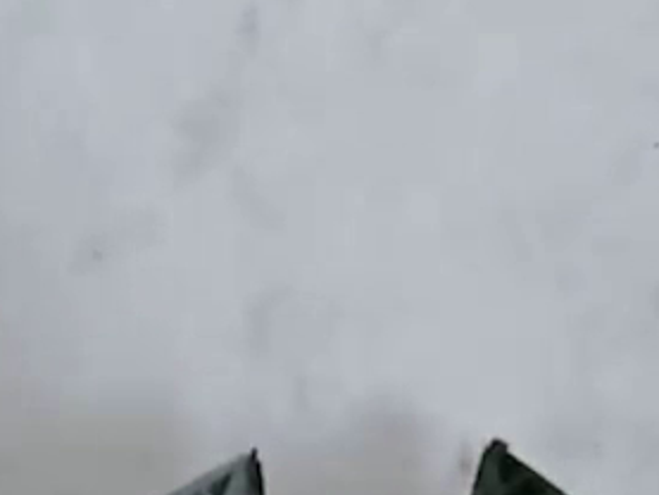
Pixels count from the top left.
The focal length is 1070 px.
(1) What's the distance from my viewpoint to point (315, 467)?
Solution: About 141 millimeters.
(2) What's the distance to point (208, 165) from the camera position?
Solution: It's about 157 millimeters away.
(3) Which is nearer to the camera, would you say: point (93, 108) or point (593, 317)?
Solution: Pretty sure it's point (593, 317).
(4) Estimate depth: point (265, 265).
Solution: Point (265, 265) sits about 151 millimeters away.
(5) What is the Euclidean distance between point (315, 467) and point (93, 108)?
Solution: Just about 64 millimeters.
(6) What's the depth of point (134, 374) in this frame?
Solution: That's 150 millimeters.
